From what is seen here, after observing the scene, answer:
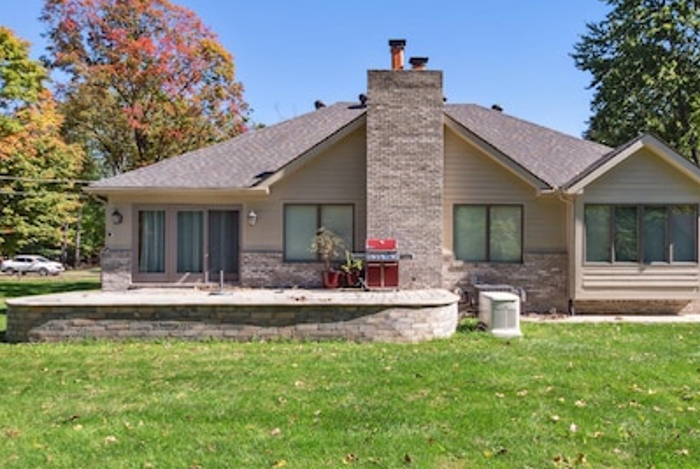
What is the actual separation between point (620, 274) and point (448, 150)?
5.26 meters

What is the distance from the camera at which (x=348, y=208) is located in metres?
13.5

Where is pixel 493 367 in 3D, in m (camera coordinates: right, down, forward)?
(2.04, 1.88, 7.17)

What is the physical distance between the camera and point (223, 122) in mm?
26497

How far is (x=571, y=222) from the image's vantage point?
12.6m

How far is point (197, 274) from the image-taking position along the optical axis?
45.7ft

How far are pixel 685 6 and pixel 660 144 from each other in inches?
719

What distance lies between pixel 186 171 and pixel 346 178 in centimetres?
434

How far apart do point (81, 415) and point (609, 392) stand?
19.2 feet

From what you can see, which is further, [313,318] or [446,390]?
[313,318]

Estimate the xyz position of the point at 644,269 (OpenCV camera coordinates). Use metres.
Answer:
(7.26, 0.87, 12.27)

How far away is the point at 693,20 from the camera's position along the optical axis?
24.6 m

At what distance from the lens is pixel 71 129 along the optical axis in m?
25.4

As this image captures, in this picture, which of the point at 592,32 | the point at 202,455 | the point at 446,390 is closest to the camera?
the point at 202,455

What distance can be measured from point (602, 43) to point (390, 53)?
18.7 m

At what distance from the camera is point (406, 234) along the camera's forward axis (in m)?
12.8

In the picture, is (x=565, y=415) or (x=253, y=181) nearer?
(x=565, y=415)

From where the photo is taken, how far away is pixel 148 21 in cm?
2587

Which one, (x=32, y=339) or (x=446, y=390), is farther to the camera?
(x=32, y=339)

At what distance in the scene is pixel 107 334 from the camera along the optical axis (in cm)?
950

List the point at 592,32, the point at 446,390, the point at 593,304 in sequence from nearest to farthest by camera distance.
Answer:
the point at 446,390 → the point at 593,304 → the point at 592,32

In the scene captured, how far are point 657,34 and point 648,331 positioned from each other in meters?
21.2

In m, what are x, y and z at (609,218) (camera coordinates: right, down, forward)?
(6.42, -0.39, 12.39)
